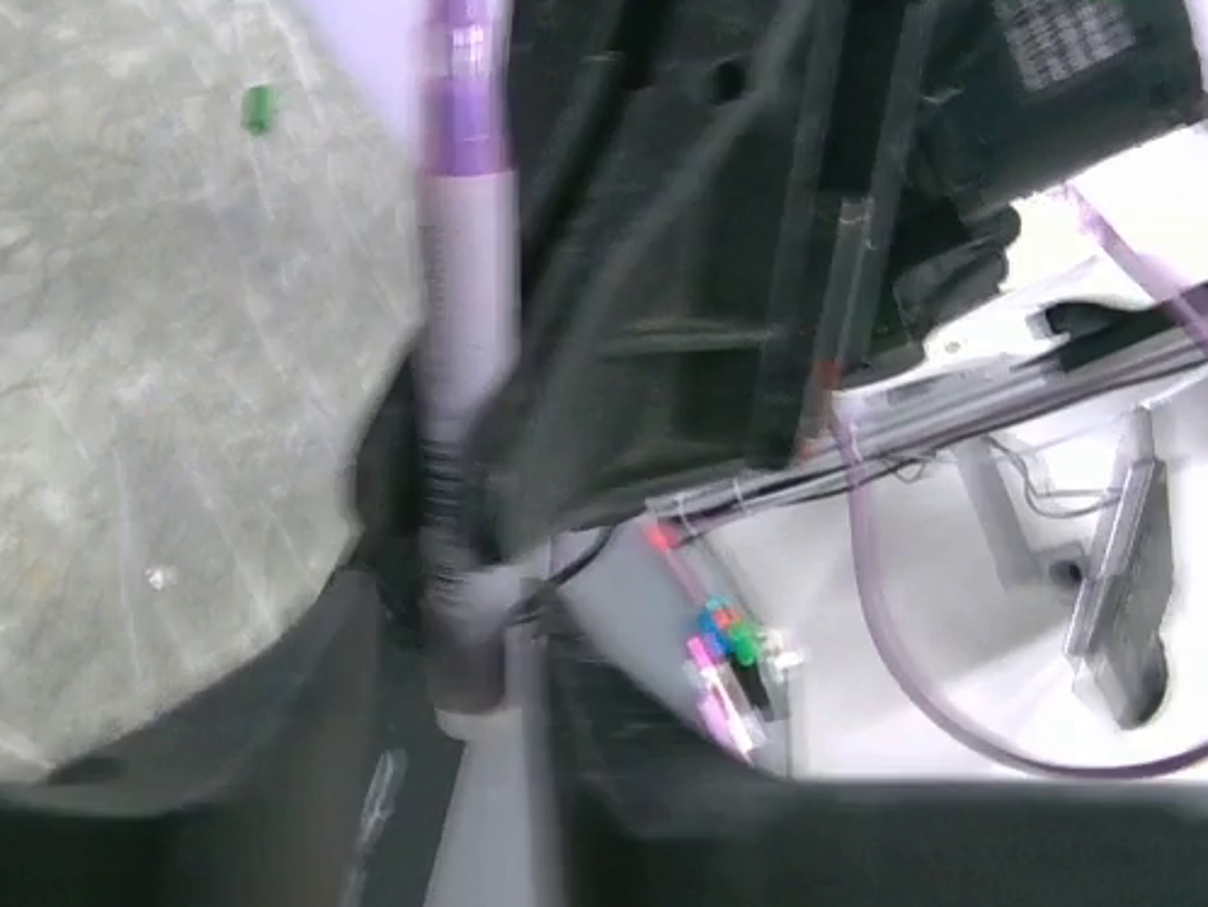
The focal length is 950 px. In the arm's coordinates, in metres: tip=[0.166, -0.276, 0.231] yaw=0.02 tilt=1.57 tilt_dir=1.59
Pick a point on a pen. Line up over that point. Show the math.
Pen: pixel (469, 350)
Going straight down, the gripper lands at: (451, 596)
Gap right in the image ≈ -0.034 m
Gap up in the image ≈ 0.008 m
Image right, in the arm's axes = (cos(yaw), sin(yaw)) = (cos(0.02), sin(0.02)) = (1.000, 0.020)
Image up, in the arm's axes = (-sin(yaw), cos(yaw)) = (-0.020, 1.000)
Move = gap right * image right + gap up * image up = -0.034 * (1.000, 0.020) + 0.008 * (-0.020, 1.000) = (-0.034, 0.007) m
Target = tip + move = (0.166, -0.276) + (-0.034, 0.007) = (0.132, -0.269) m
Length of the move = sqrt((-0.034)^2 + 0.007^2) = 0.035 m
Lined up to begin with (within 0.02 m)? 0.035 >= 0.02, so no
